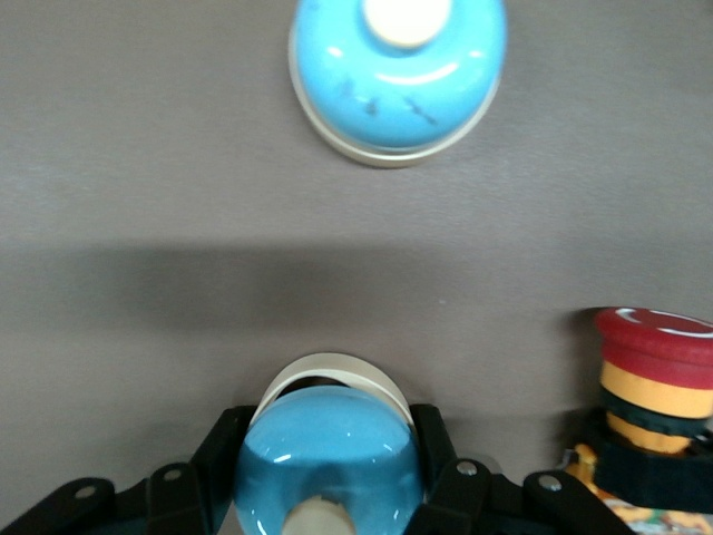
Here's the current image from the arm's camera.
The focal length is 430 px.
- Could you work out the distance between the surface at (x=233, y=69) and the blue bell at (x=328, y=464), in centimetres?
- Approximately 12.4 centimeters
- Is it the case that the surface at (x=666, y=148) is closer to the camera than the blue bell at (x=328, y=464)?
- No
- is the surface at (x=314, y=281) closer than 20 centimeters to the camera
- Yes
